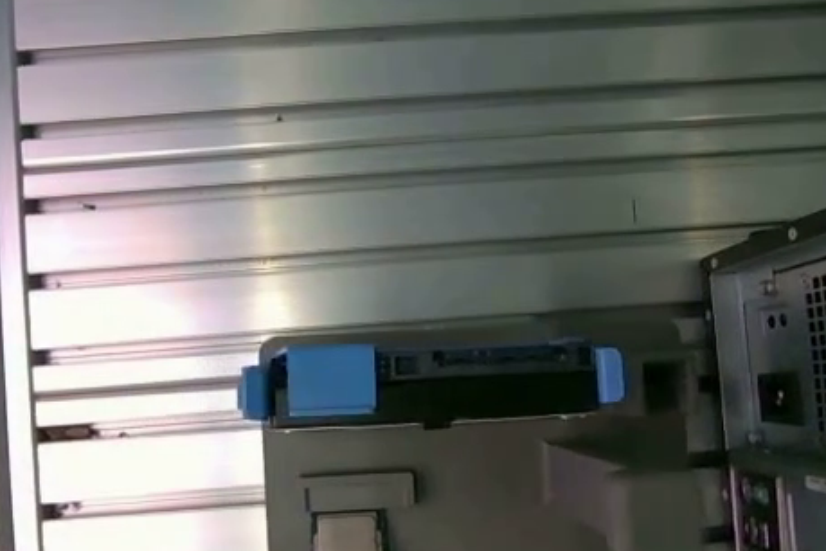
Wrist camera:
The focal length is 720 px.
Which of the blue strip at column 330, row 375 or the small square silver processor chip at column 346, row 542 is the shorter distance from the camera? The blue strip, I think.
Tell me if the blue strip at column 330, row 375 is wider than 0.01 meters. Yes
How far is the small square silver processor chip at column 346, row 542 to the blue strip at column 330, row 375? About 0.165 meters, straight-line.
